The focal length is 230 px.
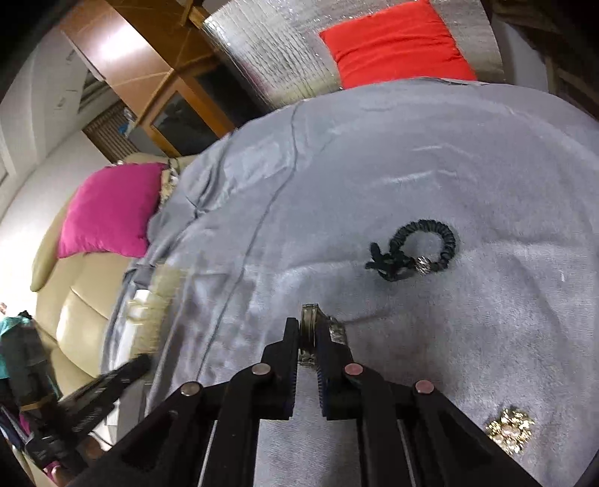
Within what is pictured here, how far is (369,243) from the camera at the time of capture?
214mm

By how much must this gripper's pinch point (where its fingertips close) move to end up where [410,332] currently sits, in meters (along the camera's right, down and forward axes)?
(0.075, 0.013, 0.018)

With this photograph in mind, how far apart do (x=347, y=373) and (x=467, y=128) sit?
0.36m

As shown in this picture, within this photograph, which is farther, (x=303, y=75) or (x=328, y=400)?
(x=303, y=75)

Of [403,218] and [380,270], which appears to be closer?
[380,270]

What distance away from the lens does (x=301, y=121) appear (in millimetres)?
436

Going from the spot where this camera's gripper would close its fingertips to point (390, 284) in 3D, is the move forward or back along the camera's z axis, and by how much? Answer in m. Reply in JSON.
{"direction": "forward", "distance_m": 0.049}

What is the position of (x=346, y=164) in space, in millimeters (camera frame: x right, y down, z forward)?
(65, -151, 324)

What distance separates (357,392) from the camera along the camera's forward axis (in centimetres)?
6.8

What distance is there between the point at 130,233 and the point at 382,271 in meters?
0.67

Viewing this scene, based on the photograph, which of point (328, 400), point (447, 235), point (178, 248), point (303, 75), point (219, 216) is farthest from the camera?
point (303, 75)

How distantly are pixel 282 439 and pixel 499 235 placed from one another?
0.24 m

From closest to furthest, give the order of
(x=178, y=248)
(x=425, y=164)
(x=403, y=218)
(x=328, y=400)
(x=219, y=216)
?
1. (x=328, y=400)
2. (x=403, y=218)
3. (x=425, y=164)
4. (x=219, y=216)
5. (x=178, y=248)

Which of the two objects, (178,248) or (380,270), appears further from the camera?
(178,248)

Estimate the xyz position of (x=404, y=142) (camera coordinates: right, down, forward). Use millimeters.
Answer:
(149, -179, 282)

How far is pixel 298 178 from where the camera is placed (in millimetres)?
380

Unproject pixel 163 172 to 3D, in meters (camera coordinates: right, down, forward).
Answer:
(-0.494, -0.322, 0.659)

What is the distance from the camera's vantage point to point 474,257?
143mm

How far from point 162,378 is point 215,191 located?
468mm

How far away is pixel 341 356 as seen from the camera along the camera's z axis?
0.09 metres

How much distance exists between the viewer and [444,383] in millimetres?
112

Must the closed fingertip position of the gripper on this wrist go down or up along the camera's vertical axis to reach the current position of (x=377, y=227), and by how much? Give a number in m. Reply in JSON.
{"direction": "up", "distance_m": 0.073}

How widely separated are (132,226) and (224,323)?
0.52 meters

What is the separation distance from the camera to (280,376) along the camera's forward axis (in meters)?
0.08

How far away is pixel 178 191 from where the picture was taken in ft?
1.89

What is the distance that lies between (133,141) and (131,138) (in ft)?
0.20

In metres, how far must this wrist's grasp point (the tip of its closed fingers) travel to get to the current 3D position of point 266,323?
0.11
